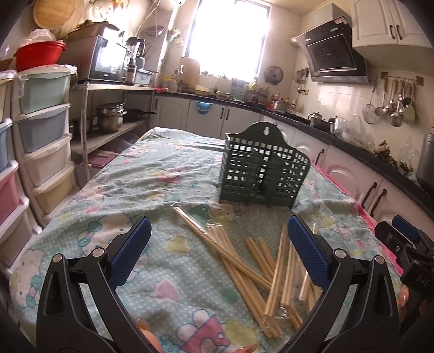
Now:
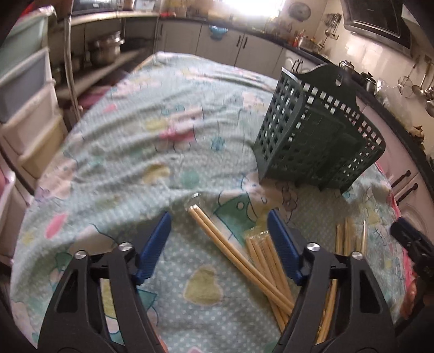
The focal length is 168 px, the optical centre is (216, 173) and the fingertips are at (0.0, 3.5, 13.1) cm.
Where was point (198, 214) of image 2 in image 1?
[179, 210]
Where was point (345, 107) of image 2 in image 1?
[277, 147]
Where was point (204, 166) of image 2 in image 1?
[184, 193]
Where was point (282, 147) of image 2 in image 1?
[226, 177]
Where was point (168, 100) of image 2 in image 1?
[163, 161]
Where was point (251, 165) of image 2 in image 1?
[214, 194]
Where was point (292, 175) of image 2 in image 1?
[240, 196]
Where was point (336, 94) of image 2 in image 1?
[266, 141]
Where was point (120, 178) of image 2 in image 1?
[135, 195]
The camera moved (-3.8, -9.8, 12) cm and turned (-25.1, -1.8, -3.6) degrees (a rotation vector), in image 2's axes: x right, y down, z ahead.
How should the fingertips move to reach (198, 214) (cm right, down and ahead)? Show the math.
In image 1: (179, 210)
Lens distortion: small
Corrected for the turn = (179, 210) rotated by (25.1, 1.8, 3.6) degrees = (185, 133)
Shift in y = 133 − 214 = -81 px
Pixels from centre = 133 − 173 = -40 px
Depth = (focal length × move down − pixels from centre × move ahead) / shift = (168 × (-9.8) − (-40) × 12) / (-81) = (-1646.4 − (-480)) / (-81) = -1166.4 / (-81) = 14.4 cm
Right of the camera = (x − centre x) × depth / focal length = (198 − 216) × 14.4 / 168 = -1.5 cm
Down from the camera = (y − centre y) × depth / focal length = (214 − 173) × 14.4 / 168 = 3.5 cm
Offset = (right, down, depth) − fingertips = (-1.5, 3.5, 14.4) − (0.0, 3.5, 13.1) = (-1.5, 0.0, 1.3) cm
Between the fingers? maybe
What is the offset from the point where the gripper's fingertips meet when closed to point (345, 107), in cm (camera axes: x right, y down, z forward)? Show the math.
In image 1: (277, 147)
Lens distortion: too large to triangulate
Depth ≈ 18.3 cm
Right of the camera ≈ 19.7 cm
Down from the camera ≈ -10.1 cm
Offset = (right, down, depth) − fingertips = (19.7, -10.1, 18.3) − (0.0, 3.5, 13.1) = (19.7, -13.6, 5.2) cm
Between the fingers? no
